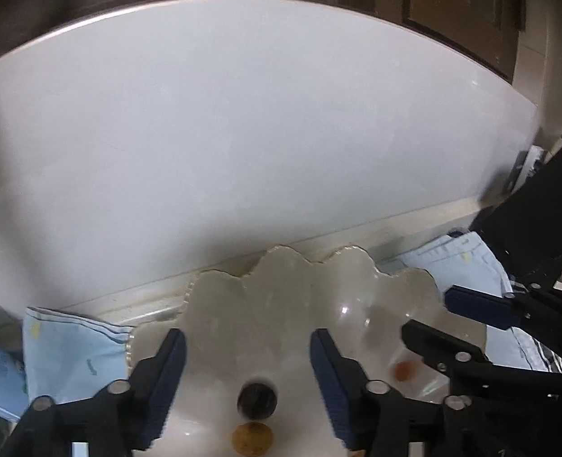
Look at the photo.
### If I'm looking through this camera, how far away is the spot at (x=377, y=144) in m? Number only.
0.208

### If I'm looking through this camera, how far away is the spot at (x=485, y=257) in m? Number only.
0.285

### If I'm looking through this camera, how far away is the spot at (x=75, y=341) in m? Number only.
0.157

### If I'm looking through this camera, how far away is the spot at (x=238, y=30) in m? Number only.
0.116

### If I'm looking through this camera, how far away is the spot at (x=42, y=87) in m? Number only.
0.083

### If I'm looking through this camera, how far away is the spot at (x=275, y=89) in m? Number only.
0.147

